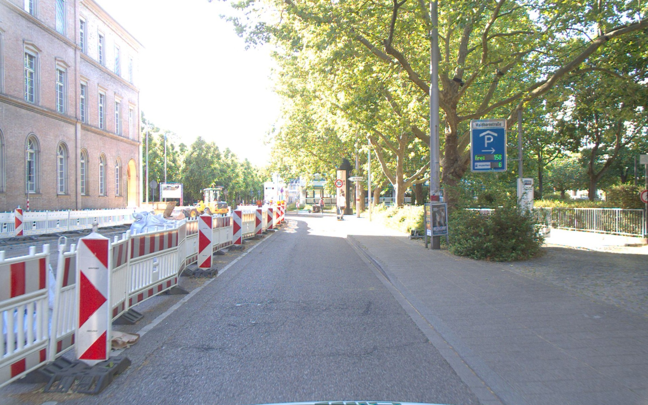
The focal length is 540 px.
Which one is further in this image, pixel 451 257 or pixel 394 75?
pixel 394 75

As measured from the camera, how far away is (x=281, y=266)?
13198 mm

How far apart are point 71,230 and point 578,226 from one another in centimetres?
2332

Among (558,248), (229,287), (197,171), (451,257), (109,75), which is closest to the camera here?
(229,287)

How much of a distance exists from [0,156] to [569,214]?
2542 centimetres

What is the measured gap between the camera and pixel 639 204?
787 inches

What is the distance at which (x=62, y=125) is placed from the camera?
98.0ft

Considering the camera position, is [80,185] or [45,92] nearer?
[45,92]

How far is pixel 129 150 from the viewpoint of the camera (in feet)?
137

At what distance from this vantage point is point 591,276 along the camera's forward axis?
1031cm

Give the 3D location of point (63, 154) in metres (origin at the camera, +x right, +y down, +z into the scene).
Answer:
(-14.98, -2.38, 30.67)

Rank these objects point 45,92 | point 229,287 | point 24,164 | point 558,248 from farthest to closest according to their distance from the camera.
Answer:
point 45,92, point 24,164, point 558,248, point 229,287

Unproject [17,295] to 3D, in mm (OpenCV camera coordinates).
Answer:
(-2405, 707, 4208)

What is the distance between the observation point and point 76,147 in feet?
104

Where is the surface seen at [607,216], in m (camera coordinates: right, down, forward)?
(10.57, 0.63, 20.71)

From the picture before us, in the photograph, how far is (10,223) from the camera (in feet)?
68.8

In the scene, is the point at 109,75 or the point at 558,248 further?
the point at 109,75

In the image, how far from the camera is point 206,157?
70142 mm

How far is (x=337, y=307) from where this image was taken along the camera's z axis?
8084 mm

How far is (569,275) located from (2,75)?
81.0 feet

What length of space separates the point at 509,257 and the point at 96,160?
29.9 m

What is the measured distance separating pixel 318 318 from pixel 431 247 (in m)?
9.29

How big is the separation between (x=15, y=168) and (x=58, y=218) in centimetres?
310
